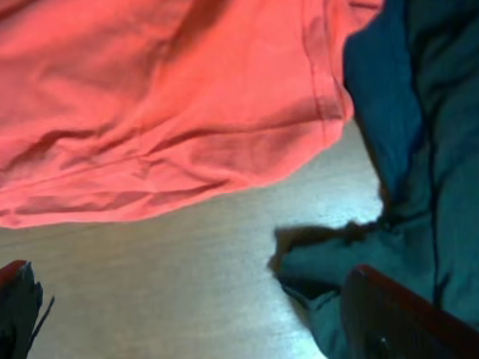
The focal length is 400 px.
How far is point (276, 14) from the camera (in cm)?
27.5
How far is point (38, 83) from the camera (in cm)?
29.3
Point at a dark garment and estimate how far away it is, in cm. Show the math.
Location: (378, 65)
Opposite edges: (371, 21), (396, 194)
Size in pixels = √((396 - 371)² + (194 - 21)²) = 175 px
True size ≈ 13.3 cm
Depth = focal length × true size / size in pixels = 400 × 13.3 / 175 = 30.4 cm
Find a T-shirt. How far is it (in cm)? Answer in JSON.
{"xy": [87, 64], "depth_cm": 29.3}
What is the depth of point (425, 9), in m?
0.283
